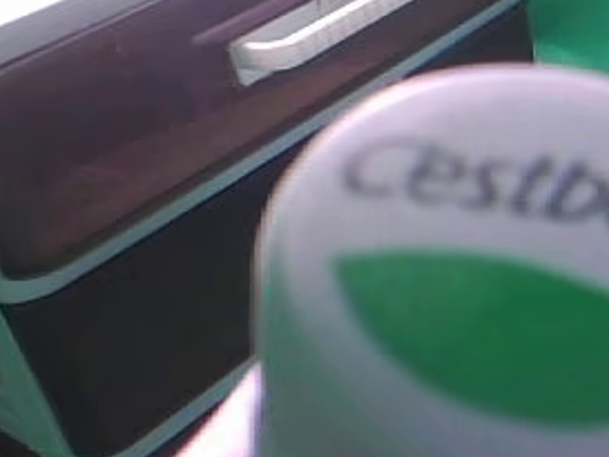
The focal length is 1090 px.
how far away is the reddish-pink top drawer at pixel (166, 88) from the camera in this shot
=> 46.7 centimeters
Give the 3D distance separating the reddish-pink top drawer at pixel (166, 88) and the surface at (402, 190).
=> 40.8 centimeters
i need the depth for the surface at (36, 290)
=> 45.0 centimeters
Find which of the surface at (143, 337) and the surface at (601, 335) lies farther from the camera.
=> the surface at (143, 337)
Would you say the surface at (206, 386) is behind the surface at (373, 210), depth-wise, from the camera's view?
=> yes
